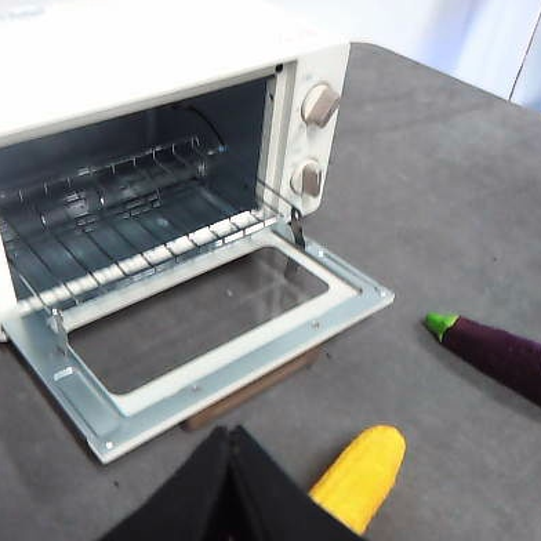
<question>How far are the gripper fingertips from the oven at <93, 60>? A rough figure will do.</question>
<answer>That's about 44 cm.</answer>
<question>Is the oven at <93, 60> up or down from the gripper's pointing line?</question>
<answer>Move up.</answer>
